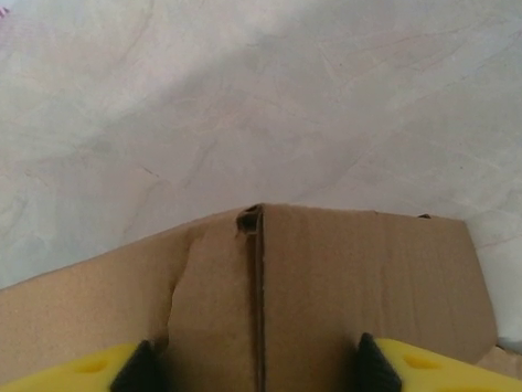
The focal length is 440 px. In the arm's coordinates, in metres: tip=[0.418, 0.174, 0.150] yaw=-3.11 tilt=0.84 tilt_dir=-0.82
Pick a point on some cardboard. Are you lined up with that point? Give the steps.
Cardboard: pixel (255, 299)
Spot straight below the gripper: (253, 365)
Gap right in the image: about 0.009 m
Gap up in the image: about 0.015 m
Image right, in the arm's axes = (cos(yaw), sin(yaw)) = (cos(-3.11), sin(-3.11)) = (-1.000, -0.032)
Image up, in the arm's axes = (-sin(yaw), cos(yaw)) = (0.032, -1.000)
Move = gap right * image right + gap up * image up = 0.009 * (-1.000, -0.032) + 0.015 * (0.032, -1.000) = (-0.009, -0.015) m
Target = tip + move = (0.418, 0.174) + (-0.009, -0.015) = (0.409, 0.159) m
Length of the move = sqrt((-0.009)^2 + (-0.015)^2) = 0.017 m
Lined up (within 0.02 m)? 0.017 < 0.02, so yes
